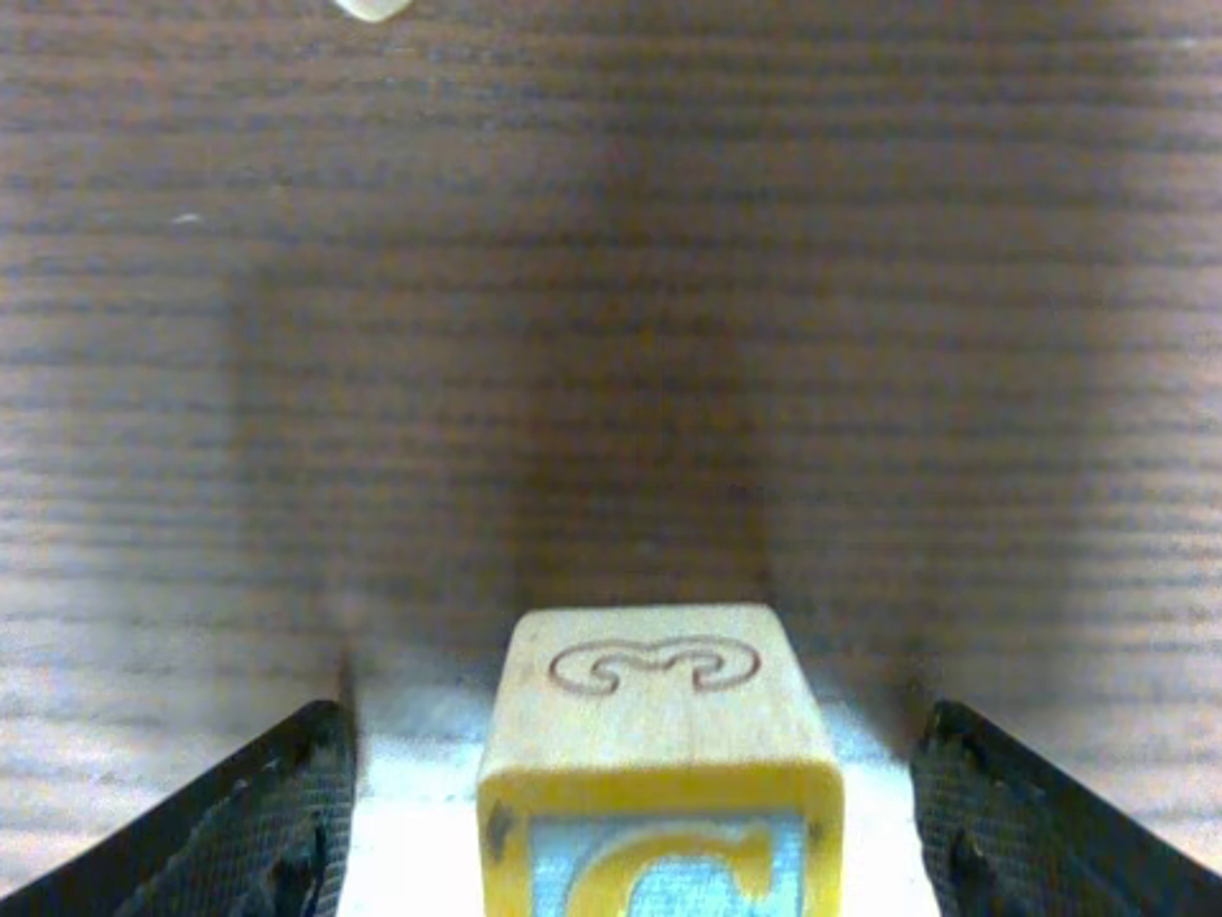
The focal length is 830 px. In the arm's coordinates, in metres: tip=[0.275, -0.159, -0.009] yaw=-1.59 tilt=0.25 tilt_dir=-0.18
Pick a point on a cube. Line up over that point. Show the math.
Cube: at (660, 788)
Where the gripper would land: (616, 744)
Gap right in the image ≈ 0.002 m
Gap up in the image ≈ 0.014 m (measured parallel to the ground, though from here the point appears below the landing spot)
Image right, in the arm's axes = (cos(yaw), sin(yaw)) = (cos(-1.59), sin(-1.59)) = (-0.019, -1.000)
Image up, in the arm's axes = (-sin(yaw), cos(yaw)) = (1.000, -0.019)
Move = gap right * image right + gap up * image up = 0.002 * (-0.019, -1.000) + 0.014 * (1.000, -0.019) = (0.014, -0.002) m
Target = tip + move = (0.275, -0.159) + (0.014, -0.002) = (0.289, -0.161) m
Distance to move = sqrt(0.014^2 + (-0.002)^2) = 0.014 m
Already lined up (within 0.02 m)? 0.014 < 0.02, so yes
